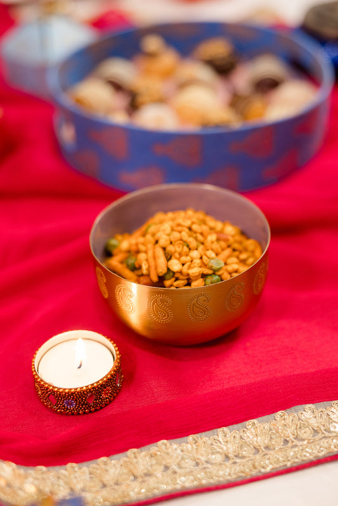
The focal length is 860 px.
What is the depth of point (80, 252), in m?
0.599
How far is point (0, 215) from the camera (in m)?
0.641
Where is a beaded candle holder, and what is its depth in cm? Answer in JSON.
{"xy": [77, 372], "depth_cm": 47.9}
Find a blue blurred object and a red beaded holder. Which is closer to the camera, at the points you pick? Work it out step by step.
Blue blurred object: at (193, 147), depth ≈ 62.6 cm
Red beaded holder: at (81, 393), depth ≈ 46.9 cm
Depths: 46.9 < 62.6
Closer to the camera: red beaded holder
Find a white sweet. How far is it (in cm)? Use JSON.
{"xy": [156, 117], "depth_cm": 67.8}
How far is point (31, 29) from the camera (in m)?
0.830
